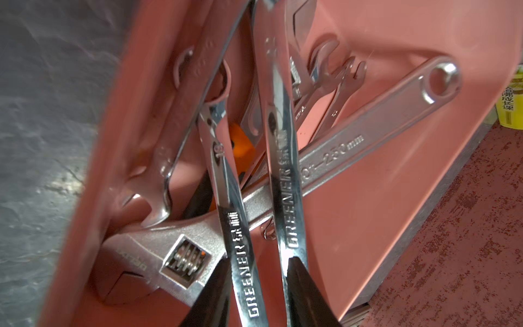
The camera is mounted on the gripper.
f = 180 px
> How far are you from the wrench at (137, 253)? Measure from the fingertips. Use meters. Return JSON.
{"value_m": 0.07}
